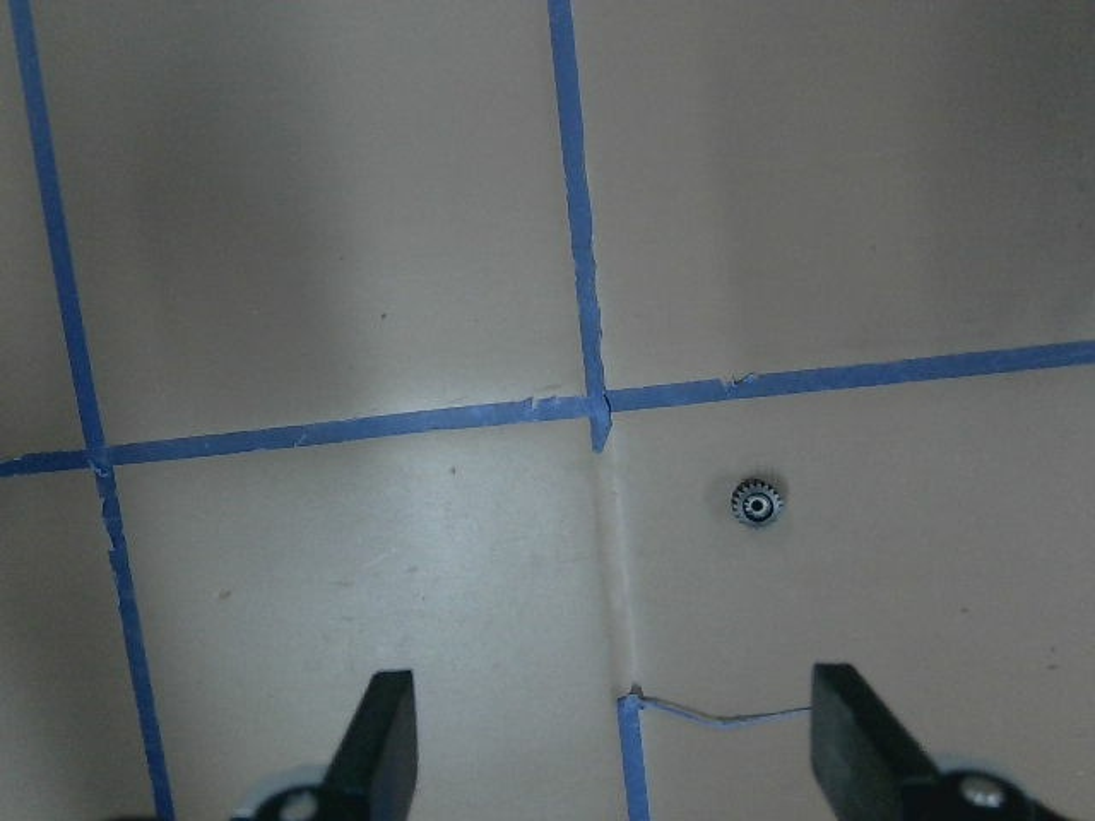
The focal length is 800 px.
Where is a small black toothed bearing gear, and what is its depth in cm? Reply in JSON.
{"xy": [755, 503], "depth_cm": 35.6}
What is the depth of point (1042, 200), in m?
0.33
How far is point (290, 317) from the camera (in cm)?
36.6
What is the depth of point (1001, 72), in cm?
32.6
